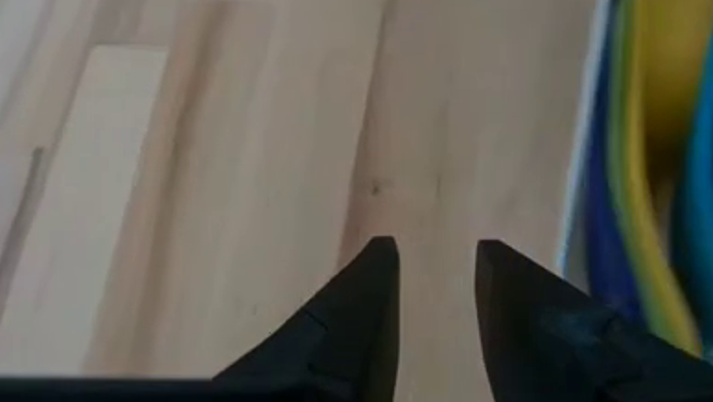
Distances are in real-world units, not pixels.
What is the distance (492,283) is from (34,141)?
24.4cm

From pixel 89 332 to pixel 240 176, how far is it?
8.4 cm

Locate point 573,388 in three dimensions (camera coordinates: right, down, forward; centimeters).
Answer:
(2.4, 2.1, 6.6)

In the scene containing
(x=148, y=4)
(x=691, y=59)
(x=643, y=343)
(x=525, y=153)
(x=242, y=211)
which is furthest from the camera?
(x=148, y=4)

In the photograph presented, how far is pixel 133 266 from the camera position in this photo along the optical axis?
24.2cm

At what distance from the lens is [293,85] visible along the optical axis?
24.2 cm

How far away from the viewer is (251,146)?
24.1cm

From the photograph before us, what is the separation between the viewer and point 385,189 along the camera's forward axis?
22.2cm

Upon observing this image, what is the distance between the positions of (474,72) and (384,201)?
6.0 cm

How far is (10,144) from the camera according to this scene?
10.74 inches

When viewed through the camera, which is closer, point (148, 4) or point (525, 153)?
point (525, 153)

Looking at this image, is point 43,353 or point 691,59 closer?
point 691,59

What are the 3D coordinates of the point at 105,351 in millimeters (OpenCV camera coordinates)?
(-96, 57, 237)

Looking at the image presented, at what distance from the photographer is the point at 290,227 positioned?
229mm

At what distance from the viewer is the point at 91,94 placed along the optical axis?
268 mm

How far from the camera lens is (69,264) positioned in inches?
9.86

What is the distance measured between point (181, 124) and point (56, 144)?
0.060 metres

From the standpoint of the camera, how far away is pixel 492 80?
220 millimetres

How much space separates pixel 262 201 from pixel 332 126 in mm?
40

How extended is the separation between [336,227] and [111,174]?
0.102 m

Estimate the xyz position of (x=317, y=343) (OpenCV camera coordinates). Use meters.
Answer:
(-0.004, 0.016, 0.067)

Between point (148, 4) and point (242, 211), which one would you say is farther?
point (148, 4)

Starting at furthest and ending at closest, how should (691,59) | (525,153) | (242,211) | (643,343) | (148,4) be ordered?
(148,4) > (242,211) > (525,153) > (691,59) > (643,343)
